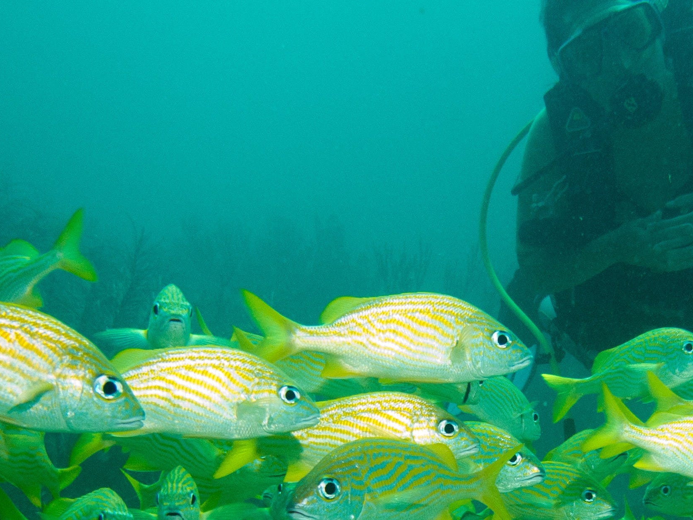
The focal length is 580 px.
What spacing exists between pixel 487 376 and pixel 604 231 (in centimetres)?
266

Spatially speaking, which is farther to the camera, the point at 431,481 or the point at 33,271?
the point at 33,271

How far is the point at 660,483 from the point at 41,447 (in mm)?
2627

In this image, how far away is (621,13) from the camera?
11.6 feet

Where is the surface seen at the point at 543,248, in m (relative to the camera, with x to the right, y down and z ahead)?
(1.50, -0.09, 4.12)

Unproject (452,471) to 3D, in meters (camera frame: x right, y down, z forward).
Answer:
(0.32, 0.62, 1.66)

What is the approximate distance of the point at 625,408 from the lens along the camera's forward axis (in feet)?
6.39

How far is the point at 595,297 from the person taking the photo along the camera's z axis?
14.0 feet

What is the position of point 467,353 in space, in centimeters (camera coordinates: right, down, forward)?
(40, 30, 180)

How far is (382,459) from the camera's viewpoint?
1.64 m

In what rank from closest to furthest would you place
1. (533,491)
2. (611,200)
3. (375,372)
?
(375,372), (533,491), (611,200)

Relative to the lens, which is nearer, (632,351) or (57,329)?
(57,329)

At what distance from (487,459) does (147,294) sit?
1123 centimetres

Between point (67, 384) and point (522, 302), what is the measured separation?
457cm

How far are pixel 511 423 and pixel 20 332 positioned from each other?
2.25 m

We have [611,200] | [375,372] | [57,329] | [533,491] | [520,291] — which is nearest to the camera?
[57,329]

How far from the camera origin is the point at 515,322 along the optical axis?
545cm

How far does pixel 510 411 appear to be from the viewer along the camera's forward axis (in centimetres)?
297

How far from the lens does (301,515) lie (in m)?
1.50

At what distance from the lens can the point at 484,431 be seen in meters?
2.26

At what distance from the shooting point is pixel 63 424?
1588 mm

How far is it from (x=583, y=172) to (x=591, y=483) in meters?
2.33
